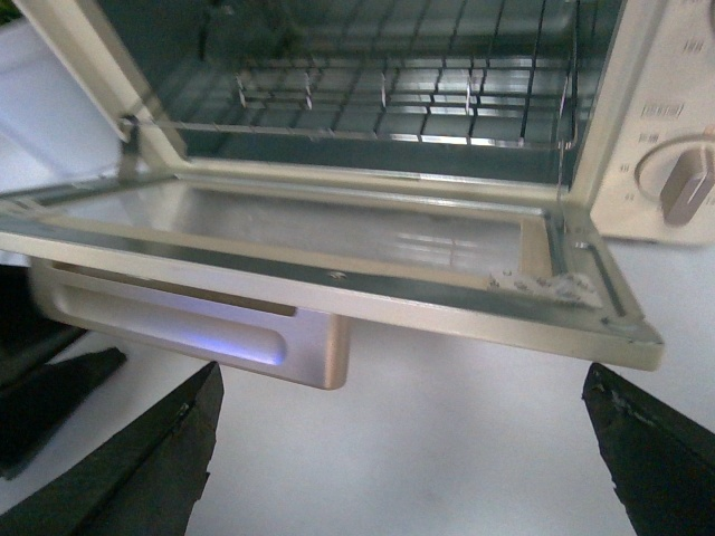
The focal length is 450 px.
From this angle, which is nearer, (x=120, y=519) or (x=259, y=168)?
(x=120, y=519)

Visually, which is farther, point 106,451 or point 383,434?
point 383,434

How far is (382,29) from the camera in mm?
371

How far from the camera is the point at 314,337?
14.6 centimetres

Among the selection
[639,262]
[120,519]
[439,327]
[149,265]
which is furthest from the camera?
[639,262]

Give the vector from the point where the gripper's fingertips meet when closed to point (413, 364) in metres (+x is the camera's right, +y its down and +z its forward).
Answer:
(0.023, 0.028, 0.146)

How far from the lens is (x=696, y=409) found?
0.689 feet

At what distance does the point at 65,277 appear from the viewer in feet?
0.573

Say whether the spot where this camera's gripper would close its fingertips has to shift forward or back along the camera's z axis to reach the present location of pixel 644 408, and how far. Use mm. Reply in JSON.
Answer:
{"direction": "back", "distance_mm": 19}

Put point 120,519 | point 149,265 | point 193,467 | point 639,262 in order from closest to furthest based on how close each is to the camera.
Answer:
point 120,519, point 193,467, point 149,265, point 639,262

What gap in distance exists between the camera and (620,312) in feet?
0.388

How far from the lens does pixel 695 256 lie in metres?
0.253

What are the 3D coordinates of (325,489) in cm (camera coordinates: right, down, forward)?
(-1.6, 10.7, 21.8)

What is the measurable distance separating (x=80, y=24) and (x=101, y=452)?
0.260 m

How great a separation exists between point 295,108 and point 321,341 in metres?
0.251

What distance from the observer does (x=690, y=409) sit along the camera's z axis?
0.211 m

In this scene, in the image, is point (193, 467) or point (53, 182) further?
point (53, 182)

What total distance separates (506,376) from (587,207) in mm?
97

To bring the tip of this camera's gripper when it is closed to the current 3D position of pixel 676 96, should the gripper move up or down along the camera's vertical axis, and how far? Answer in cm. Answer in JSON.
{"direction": "up", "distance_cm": 9.0}

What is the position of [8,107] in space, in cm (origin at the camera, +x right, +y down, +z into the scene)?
(-26.5, -12.6, 33.4)

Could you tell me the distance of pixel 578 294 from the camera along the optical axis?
13.0 centimetres

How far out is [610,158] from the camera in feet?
0.652

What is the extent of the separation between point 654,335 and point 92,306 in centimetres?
18.9

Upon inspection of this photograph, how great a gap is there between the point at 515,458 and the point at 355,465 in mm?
78

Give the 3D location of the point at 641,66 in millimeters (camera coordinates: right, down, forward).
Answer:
(105, -77, 164)

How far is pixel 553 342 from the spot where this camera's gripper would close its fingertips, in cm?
4.2
